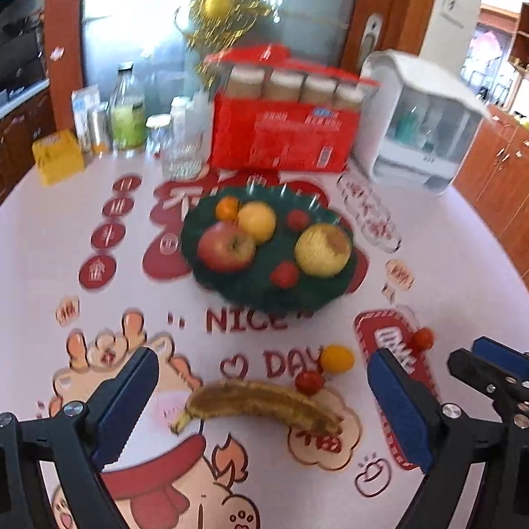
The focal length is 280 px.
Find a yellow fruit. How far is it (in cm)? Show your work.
Position in the image: (257, 219)
Edge pixels: (243, 206), (272, 233)
Apparent size = sqrt((272 - 243)^2 + (233 - 206)^2) = 40 px
Physical size: about 5.2 cm
Depth = focal length * physical size / apparent size = 280 * 5.2 / 40 = 36.4 cm
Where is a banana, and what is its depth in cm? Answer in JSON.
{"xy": [232, 397], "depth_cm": 23.0}
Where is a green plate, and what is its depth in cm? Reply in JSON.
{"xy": [250, 288], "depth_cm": 33.9}
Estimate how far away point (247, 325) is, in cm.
31.4
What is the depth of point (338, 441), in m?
0.241
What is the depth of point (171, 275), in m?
0.342
